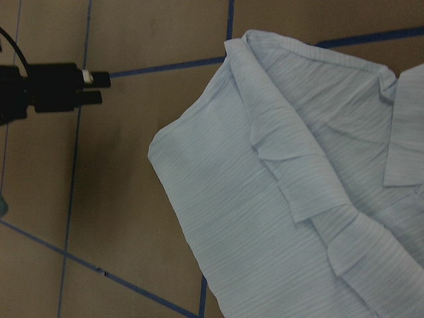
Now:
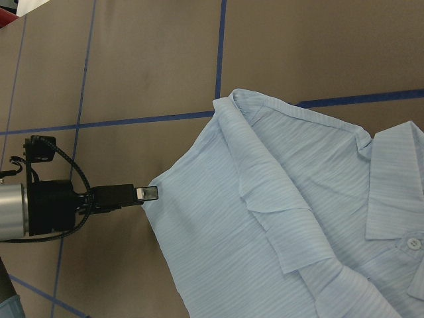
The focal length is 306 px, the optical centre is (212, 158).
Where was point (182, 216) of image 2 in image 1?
[191, 167]
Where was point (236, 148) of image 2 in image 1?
[249, 94]
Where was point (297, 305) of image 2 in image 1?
[308, 253]
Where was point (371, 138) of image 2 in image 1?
[396, 77]
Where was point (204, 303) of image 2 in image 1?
[213, 252]
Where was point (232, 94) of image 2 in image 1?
[245, 36]
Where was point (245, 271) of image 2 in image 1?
[255, 220]
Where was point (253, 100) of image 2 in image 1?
[267, 42]
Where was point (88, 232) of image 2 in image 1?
[97, 186]
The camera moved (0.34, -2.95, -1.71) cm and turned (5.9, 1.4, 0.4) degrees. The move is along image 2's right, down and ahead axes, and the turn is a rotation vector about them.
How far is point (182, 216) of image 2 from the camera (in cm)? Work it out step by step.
Match in image 1: (191, 167)
Lens distortion: small
Without the rotation = (191, 167) rotated by (-5.9, -1.4, -0.4) degrees = (183, 199)
Disparity in y = 199 - 216 = -17 px
Pixels from centre = 199 - 158 = 41 px
Depth = (focal length · move down - pixels from centre · move ahead) / disparity = (306 · (-2.95) - 41 · (-1.71)) / (-17) = (-902.7 - (-70.11)) / (-17) = -832.59 / (-17) = 49.0 cm
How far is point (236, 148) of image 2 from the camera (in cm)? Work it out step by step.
Match in image 1: (249, 94)
Lens distortion: small
Without the rotation = (249, 94) rotated by (-5.9, -1.4, -0.4) degrees = (241, 126)
Disparity in y = 126 - 148 = -22 px
Pixels from centre = 126 - 158 = -32 px
Depth = (focal length · move down - pixels from centre · move ahead) / disparity = (306 · (-2.95) - (-32) · (-1.71)) / (-22) = (-902.7 - 54.72) / (-22) = -957.42 / (-22) = 43.5 cm
